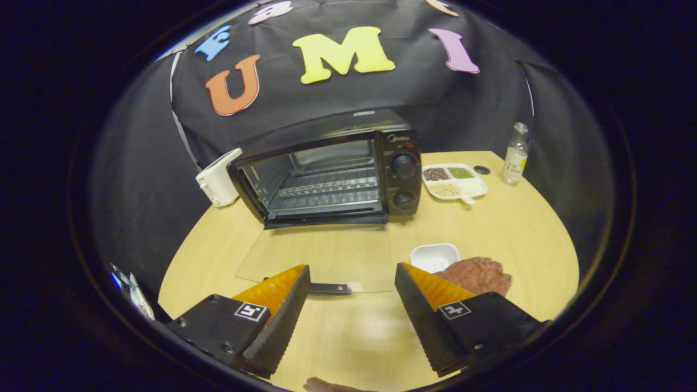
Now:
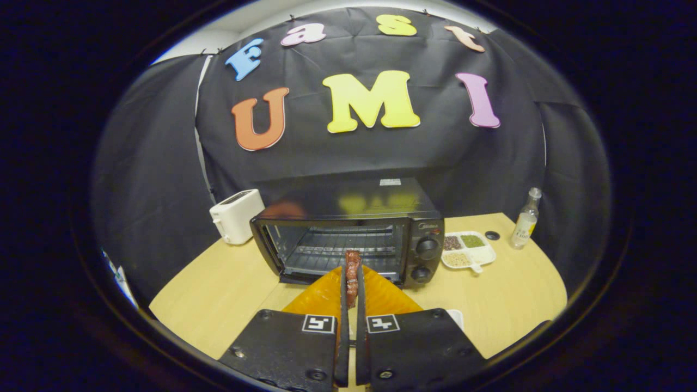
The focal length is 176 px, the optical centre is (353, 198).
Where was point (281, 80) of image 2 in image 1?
[251, 50]
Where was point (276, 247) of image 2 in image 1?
[256, 191]
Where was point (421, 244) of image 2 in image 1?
[395, 160]
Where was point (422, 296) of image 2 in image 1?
[412, 230]
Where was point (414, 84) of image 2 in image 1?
[385, 36]
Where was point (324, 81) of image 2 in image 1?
[294, 43]
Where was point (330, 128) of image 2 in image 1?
[303, 80]
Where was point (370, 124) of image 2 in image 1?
[344, 71]
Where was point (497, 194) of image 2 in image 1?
[485, 134]
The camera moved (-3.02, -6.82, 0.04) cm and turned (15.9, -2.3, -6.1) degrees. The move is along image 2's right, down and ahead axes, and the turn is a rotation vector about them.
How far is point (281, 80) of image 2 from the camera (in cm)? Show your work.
In image 1: (251, 50)
Lens distortion: too large to triangulate
Depth by eye ≈ 55.3 cm
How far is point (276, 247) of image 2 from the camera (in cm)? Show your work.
In image 1: (256, 191)
Lens distortion: too large to triangulate
Depth by eye ≈ 32.6 cm
